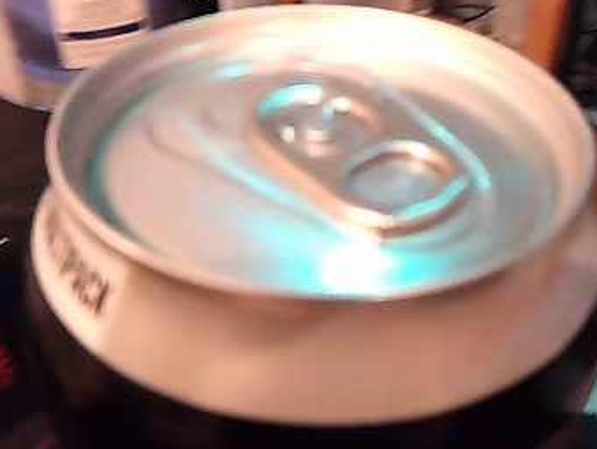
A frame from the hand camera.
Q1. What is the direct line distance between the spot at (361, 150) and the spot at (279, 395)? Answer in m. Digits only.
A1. 0.026

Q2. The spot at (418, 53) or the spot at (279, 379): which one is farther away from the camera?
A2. spot at (418, 53)

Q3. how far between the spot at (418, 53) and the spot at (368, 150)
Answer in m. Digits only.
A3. 0.021

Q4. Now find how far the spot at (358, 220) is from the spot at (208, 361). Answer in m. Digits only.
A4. 0.017

